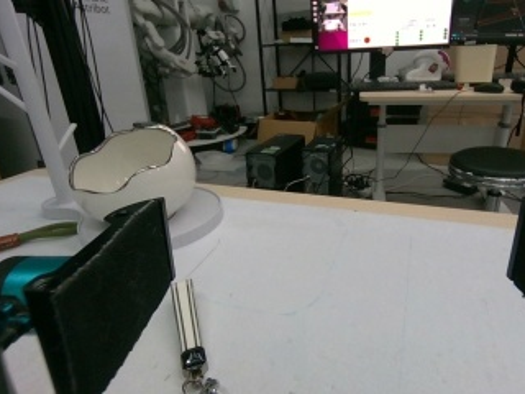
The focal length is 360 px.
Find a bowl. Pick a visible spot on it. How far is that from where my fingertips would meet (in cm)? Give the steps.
Where the fingertips would meet: pixel (330, 217), depth ≈ 11.2 cm
Bowl: pixel (143, 150), depth ≈ 44.0 cm
Forward = object depth - fingertip depth = 44.0 - 11.2 = 32.8 cm
Right of the fingertips ≈ -20.5 cm
Down from the fingertips ≈ -6.4 cm
Distance = sqrt(forward^2 + right^2 + down^2) = sqrt(32.8^2 + (-20.5)^2 + (-6.4)^2) = 39.2 cm
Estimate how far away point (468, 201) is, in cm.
197.5
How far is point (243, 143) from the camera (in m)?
3.15
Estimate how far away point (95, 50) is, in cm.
200.5
